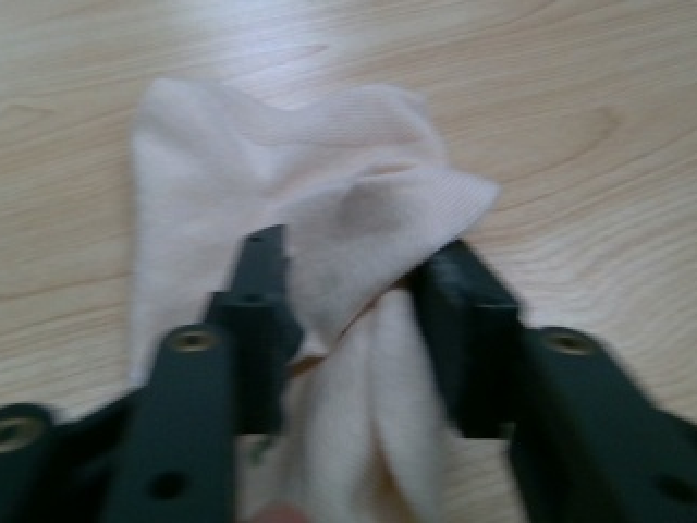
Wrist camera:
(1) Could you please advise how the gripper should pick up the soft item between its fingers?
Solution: Close the fingers on a bunched fold of the fabric and lift it gently.
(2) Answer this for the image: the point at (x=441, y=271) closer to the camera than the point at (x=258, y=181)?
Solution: yes
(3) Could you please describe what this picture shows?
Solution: A dark two-fingered gripper is positioned around a crumpled piece of pale, ribbed fabric lying on a light wood-grain surface.
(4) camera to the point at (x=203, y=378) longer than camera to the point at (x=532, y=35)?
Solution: no
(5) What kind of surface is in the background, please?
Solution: A light wood-grain surface.
